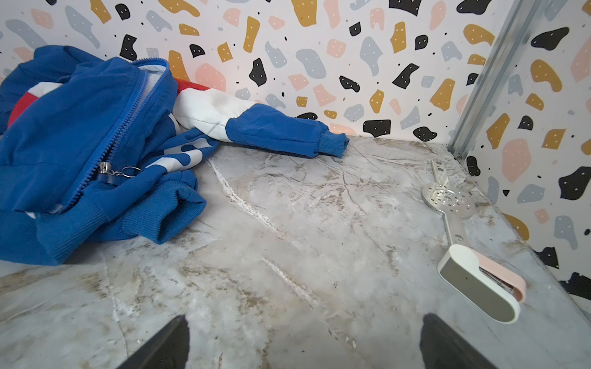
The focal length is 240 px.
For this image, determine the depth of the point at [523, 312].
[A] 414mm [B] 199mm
B

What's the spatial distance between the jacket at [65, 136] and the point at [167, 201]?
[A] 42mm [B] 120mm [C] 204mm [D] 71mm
B

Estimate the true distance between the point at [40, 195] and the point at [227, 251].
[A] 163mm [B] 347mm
A

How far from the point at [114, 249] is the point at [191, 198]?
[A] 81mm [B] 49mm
A

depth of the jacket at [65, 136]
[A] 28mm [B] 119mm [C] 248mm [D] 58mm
C

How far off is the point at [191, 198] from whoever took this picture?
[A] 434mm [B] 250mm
B

